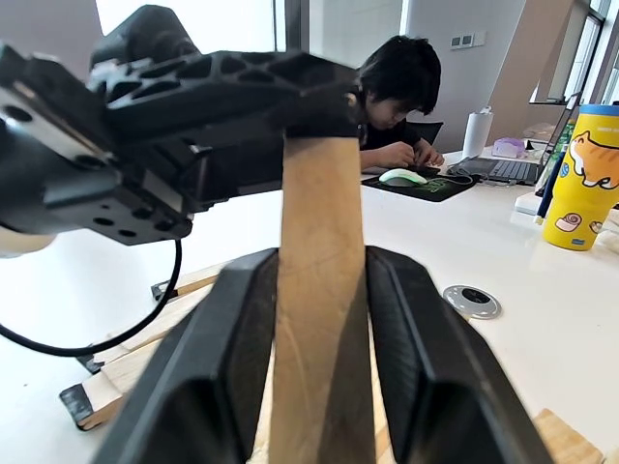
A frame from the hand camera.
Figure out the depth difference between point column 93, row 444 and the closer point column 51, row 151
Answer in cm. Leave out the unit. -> 5.8
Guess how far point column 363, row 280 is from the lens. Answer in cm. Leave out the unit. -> 9.2
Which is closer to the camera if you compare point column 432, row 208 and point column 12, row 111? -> point column 12, row 111
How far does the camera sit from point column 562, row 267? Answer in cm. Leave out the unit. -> 40.2
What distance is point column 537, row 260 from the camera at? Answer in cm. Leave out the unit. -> 41.9
